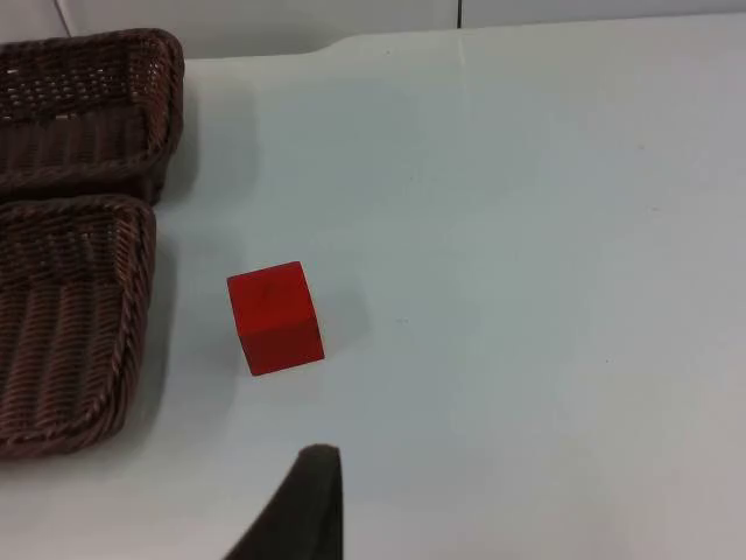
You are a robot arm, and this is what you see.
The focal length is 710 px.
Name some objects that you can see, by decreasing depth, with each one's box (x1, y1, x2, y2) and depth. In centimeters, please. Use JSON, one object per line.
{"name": "brown wicker basket", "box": [0, 29, 184, 202], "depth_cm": 63.2}
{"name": "brown wicker basket", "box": [0, 195, 155, 459], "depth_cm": 50.7}
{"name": "red cube", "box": [227, 262, 324, 376], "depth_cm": 43.5}

